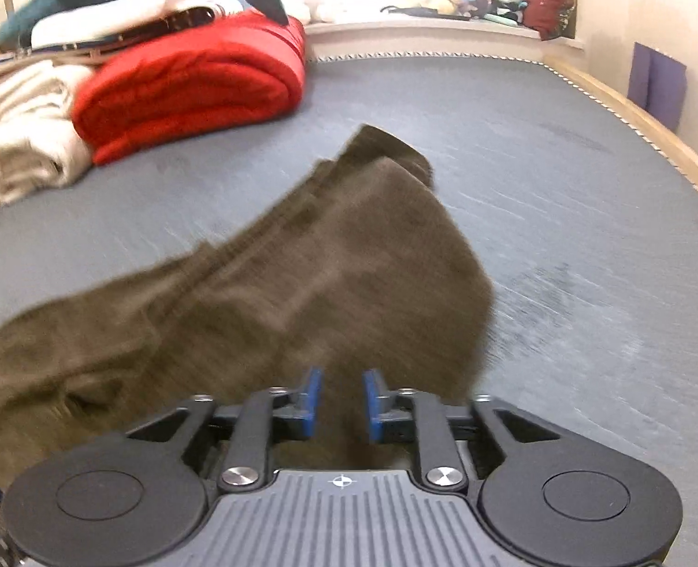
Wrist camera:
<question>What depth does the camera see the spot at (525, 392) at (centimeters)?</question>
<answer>about 26 cm</answer>
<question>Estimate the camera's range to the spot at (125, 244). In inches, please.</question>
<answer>about 18 in</answer>
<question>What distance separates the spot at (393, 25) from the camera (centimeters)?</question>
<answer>about 98 cm</answer>
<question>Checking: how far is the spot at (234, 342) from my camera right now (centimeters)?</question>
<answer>about 28 cm</answer>
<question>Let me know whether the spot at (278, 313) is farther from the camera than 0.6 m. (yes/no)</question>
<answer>no</answer>
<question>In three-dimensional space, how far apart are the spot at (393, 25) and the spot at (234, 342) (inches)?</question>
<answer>about 48 in</answer>
